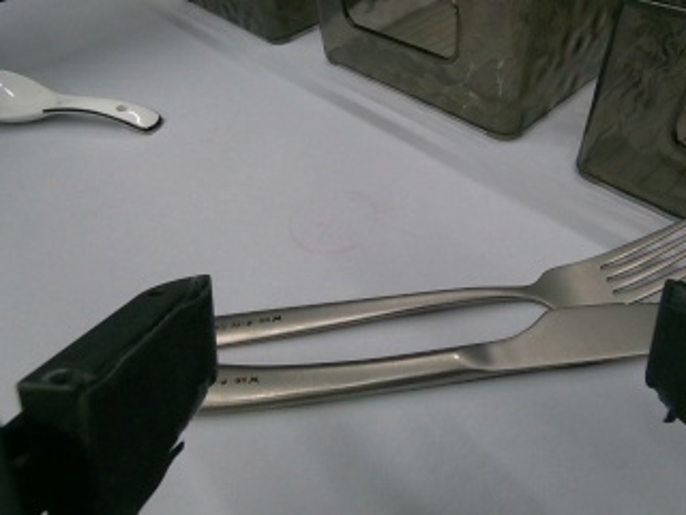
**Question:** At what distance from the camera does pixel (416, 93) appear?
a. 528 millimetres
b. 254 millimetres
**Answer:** b.

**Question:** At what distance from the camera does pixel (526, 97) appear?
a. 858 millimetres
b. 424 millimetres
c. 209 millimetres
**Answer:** c.

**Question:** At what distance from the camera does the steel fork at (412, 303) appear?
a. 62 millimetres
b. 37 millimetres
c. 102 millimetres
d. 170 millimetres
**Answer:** d.

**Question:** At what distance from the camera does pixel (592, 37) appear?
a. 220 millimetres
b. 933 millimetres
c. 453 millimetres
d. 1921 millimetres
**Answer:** a.

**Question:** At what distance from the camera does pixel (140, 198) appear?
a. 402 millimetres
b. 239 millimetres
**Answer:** b.

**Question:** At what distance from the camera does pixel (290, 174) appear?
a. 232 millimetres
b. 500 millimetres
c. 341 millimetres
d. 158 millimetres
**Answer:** a.

